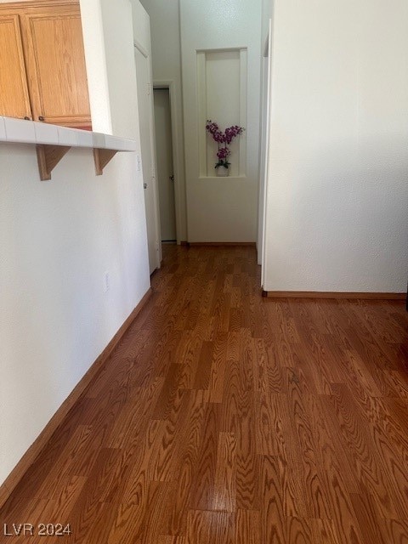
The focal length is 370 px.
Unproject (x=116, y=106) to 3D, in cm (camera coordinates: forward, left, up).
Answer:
(252, 59, 113)

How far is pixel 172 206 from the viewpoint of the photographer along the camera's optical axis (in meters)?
5.27

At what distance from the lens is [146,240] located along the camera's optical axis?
128 inches

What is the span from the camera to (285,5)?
257 centimetres

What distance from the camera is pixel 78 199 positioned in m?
1.91

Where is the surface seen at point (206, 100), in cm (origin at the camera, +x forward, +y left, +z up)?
(470, -3, 218)

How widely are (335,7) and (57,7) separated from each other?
1.91 metres

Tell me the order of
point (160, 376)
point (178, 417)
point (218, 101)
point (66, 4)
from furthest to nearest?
point (218, 101)
point (66, 4)
point (160, 376)
point (178, 417)

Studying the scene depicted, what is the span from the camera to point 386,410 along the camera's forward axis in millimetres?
1733

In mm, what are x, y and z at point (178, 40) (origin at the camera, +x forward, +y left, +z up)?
(4477, 313, 2801)

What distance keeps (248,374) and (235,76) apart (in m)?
3.94

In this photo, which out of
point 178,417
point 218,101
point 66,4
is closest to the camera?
point 178,417

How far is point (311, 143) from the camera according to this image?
279 cm

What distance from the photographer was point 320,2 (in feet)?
8.31

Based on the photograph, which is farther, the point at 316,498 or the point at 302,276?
the point at 302,276

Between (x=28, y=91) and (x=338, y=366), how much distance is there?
113 inches

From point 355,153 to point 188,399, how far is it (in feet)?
7.08

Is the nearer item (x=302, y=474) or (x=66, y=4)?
(x=302, y=474)

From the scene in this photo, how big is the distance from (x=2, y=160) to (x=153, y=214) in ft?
8.60

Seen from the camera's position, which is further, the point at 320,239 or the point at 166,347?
the point at 320,239

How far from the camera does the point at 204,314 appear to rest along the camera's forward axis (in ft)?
9.35

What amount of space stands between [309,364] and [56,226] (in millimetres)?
1542

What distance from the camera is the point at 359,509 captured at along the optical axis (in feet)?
4.09
